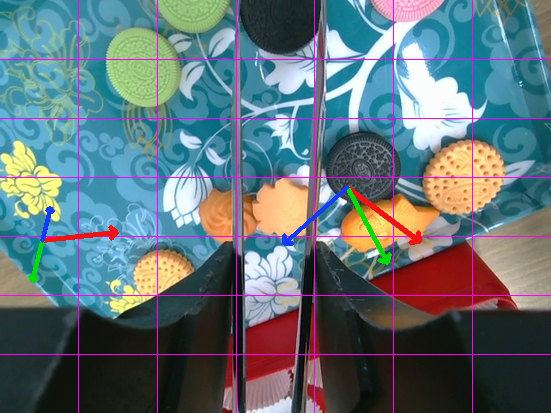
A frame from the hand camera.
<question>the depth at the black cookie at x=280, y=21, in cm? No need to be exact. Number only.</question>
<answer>18</answer>
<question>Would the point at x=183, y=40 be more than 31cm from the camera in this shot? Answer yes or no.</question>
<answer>No</answer>
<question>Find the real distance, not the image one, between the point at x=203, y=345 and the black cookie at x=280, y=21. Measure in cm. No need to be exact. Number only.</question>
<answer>17</answer>
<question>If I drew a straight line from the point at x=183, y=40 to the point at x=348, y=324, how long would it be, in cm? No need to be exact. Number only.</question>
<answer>19</answer>
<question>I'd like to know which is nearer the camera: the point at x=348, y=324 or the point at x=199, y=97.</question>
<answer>point at x=348, y=324</answer>
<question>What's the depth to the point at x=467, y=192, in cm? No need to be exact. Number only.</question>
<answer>21</answer>
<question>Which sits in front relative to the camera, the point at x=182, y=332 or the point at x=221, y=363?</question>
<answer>point at x=182, y=332</answer>
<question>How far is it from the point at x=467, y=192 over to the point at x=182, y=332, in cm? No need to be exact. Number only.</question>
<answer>20</answer>
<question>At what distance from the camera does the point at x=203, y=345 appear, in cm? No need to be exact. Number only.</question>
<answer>8</answer>
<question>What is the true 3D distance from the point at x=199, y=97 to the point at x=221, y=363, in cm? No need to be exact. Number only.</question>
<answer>16</answer>
